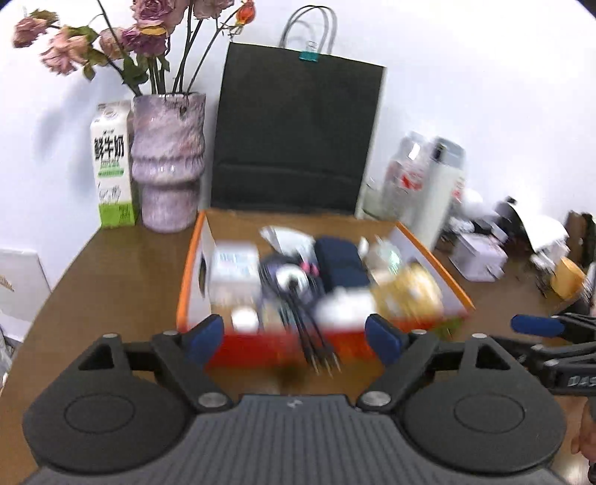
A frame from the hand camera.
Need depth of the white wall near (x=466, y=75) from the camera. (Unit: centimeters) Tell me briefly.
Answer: The white wall near (x=466, y=75) lies at roughly 45.5 cm from the camera.
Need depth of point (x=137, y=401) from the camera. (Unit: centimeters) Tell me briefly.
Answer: Point (x=137, y=401) lies at roughly 5.2 cm from the camera.
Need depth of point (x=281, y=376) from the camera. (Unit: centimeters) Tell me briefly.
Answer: Point (x=281, y=376) lies at roughly 26.1 cm from the camera.
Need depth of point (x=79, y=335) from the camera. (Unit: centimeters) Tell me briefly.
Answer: Point (x=79, y=335) lies at roughly 24.4 cm from the camera.
